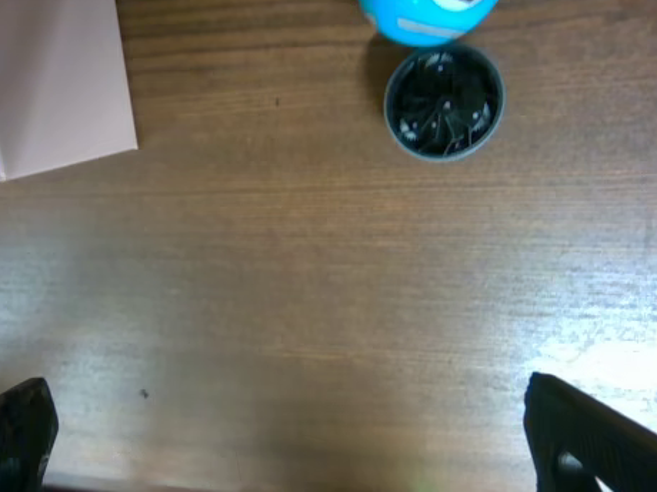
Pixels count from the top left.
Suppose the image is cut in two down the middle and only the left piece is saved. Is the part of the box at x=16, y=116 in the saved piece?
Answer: yes
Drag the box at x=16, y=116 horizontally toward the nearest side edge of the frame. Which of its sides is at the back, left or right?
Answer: right
